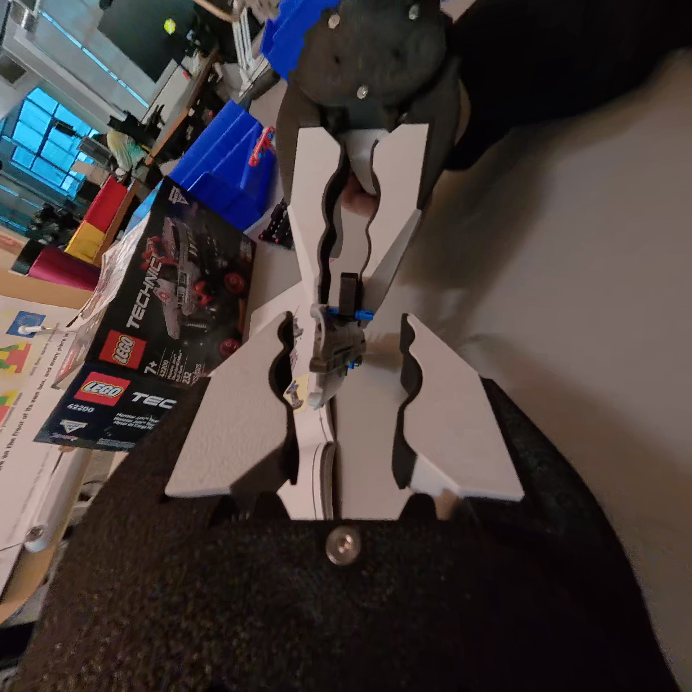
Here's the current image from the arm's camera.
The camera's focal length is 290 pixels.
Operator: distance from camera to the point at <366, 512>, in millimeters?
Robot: ~195 millimetres
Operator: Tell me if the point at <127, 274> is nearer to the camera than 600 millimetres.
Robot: yes
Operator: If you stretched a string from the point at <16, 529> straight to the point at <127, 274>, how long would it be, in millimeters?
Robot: ~250 millimetres
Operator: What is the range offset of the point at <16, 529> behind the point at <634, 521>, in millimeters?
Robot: ~139 millimetres
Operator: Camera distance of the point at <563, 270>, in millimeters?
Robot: ~177 millimetres
